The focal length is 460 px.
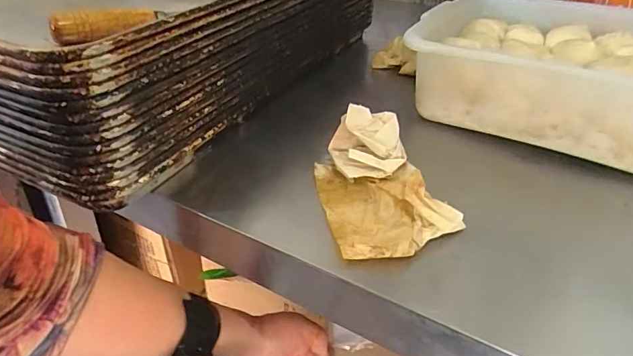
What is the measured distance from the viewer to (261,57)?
483mm

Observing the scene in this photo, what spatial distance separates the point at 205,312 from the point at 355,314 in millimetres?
153

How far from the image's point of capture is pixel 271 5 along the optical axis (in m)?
0.463

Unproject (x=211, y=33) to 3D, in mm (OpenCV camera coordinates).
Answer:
(-92, -127, 388)

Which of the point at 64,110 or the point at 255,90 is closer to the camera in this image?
the point at 64,110

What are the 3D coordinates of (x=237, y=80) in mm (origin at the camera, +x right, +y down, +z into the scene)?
(-79, -98, 448)

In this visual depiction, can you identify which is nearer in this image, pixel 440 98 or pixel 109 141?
pixel 109 141

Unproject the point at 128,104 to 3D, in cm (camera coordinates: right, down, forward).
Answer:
(-14.0, -5.4, 32.7)

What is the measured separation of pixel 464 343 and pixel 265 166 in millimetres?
235

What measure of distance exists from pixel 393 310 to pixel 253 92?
0.905ft

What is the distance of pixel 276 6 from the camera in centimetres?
47.2

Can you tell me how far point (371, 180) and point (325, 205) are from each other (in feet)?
0.163

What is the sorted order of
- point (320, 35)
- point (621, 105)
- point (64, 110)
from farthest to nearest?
point (320, 35), point (621, 105), point (64, 110)

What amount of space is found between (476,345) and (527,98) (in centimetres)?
23.9

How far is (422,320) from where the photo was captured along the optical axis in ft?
1.007

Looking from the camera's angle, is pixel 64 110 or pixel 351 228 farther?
pixel 351 228

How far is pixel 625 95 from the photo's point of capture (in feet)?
1.261

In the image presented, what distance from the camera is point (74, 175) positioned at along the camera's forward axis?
0.335 m

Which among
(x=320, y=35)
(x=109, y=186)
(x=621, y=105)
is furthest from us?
(x=320, y=35)

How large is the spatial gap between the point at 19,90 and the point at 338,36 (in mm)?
455

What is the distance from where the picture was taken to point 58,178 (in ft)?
1.125

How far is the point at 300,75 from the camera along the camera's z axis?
578 millimetres

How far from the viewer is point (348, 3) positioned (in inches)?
25.89
